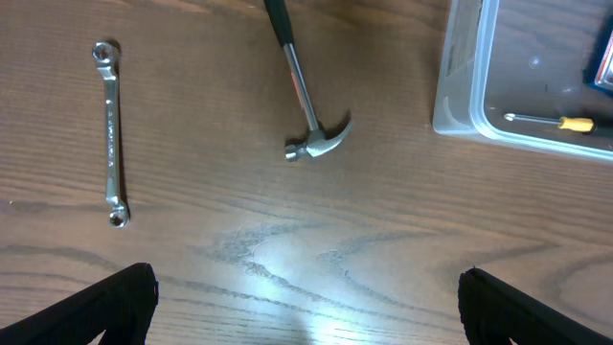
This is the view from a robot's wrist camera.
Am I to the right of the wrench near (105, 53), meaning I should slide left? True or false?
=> True
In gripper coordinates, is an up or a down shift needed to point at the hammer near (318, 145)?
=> down
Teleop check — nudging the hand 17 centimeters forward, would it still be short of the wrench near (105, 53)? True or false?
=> True
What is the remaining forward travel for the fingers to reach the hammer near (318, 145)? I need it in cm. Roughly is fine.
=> 19
